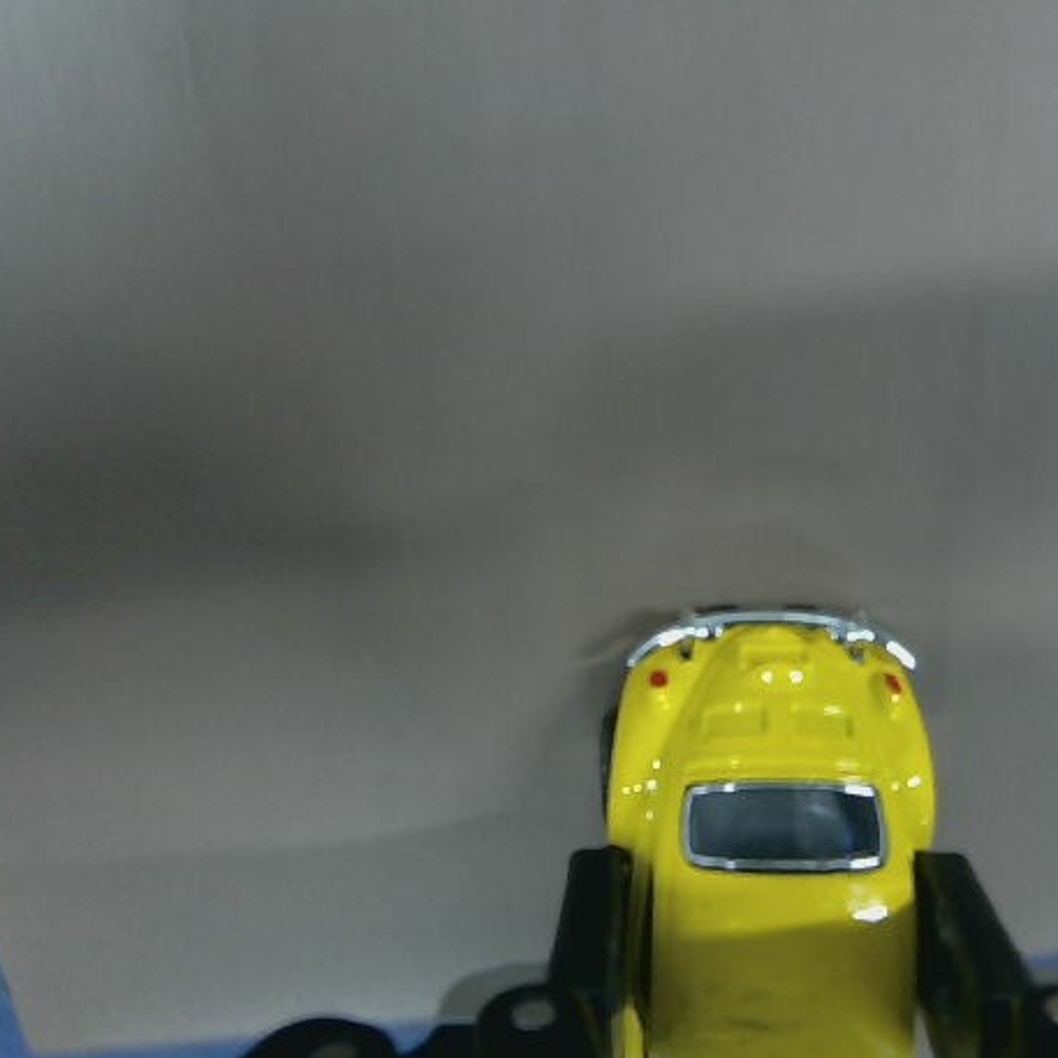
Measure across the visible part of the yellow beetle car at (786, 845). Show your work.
Physical size ~ 4.1 cm
Edge pixels: (616, 845), (927, 845)
Apparent size = 927 - 616 = 311 px
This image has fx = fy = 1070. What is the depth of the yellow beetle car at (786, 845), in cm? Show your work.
Depth = focal length * physical size / apparent size = 1070 * 4.1 / 311 = 14.1 cm
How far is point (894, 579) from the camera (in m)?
0.163
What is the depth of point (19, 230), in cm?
14.1
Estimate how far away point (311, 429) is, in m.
0.151
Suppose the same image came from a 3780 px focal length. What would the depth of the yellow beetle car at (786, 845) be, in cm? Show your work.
Depth = focal length * physical size / apparent size = 3780 * 4.1 / 311 = 49.8 cm
